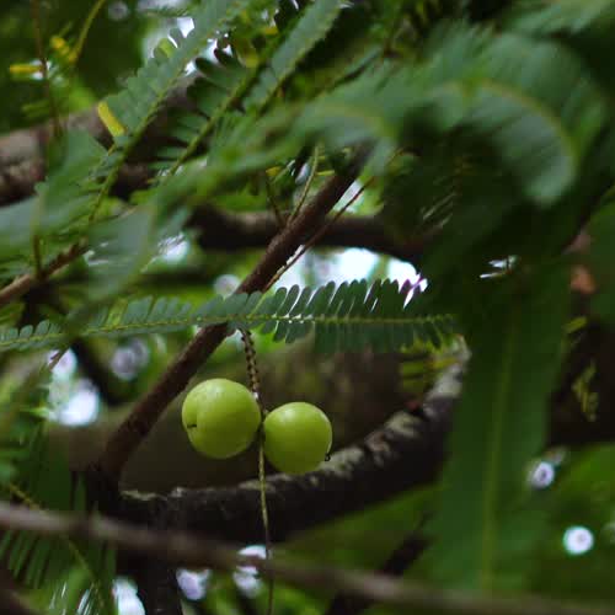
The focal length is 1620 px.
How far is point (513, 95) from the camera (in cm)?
33.4
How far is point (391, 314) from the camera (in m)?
0.461
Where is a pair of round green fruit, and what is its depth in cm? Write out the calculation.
Position in the image: (241, 420)
Opposite edges: (181, 408), (331, 445)
Size in the image = √((331 − 181)² + (445 − 408)²) = 154 px
True size ≈ 5.2 cm
Distance = focal length × true size / size in the image = 1620 × 5.2 / 154 = 54.7 cm
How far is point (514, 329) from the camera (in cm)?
36.5
